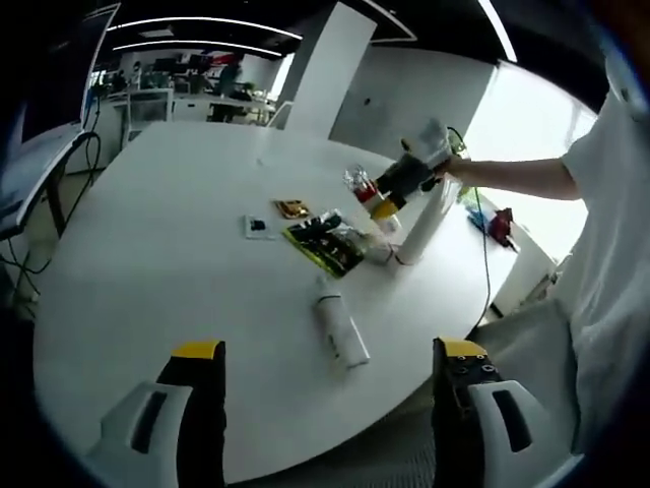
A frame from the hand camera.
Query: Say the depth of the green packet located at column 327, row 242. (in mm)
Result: 358 mm
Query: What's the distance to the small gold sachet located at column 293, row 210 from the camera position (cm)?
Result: 40.3 cm
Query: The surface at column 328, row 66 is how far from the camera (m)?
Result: 2.174 m
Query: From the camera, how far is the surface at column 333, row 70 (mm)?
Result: 2248 mm
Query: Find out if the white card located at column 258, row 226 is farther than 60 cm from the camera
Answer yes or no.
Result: no
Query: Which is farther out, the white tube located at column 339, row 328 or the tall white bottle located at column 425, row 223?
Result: the tall white bottle
